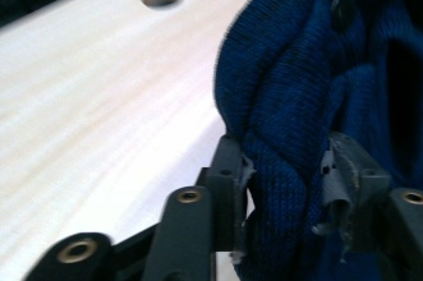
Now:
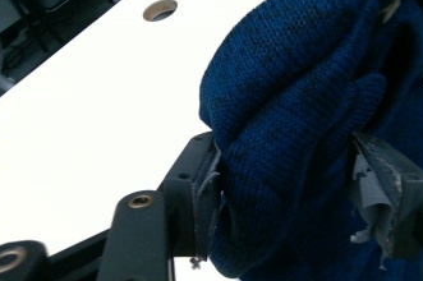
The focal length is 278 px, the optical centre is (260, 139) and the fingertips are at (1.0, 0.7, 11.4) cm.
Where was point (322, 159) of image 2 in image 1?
[383, 227]
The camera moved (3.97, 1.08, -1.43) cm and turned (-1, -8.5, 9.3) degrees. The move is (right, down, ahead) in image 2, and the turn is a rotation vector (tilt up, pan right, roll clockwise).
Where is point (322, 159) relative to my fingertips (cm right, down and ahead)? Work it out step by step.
In image 1: (383, 227)
Lens distortion: small
Without the rotation = (383, 227) rotated by (1, 8.5, -9.3) degrees = (449, 203)
Disparity in x = 449 − 322 = 127 px
Pixels from centre = 449 − 260 = 189 px
Depth = (focal length × move right − pixels from centre × move ahead) ÷ disparity = (278 × 3.97 − 189 × (-1.43)) ÷ 127 = (1103.66 − (-270.27)) ÷ 127 = 1373.93 ÷ 127 = 10.8 cm
Right of the camera = (x − centre x) × depth ÷ focal length = (322 − 260) × 10.8 ÷ 278 = 2.4 cm
Down from the camera = (y − centre y) × depth ÷ focal length = (159 − 139) × 10.8 ÷ 278 = 0.8 cm
Offset = (right, down, depth) − fingertips = (2.4, 0.8, 10.8) − (1.0, 0.7, 11.4) = (1.4, 0.1, -0.6) cm
Is that point where the fingertips would close? yes
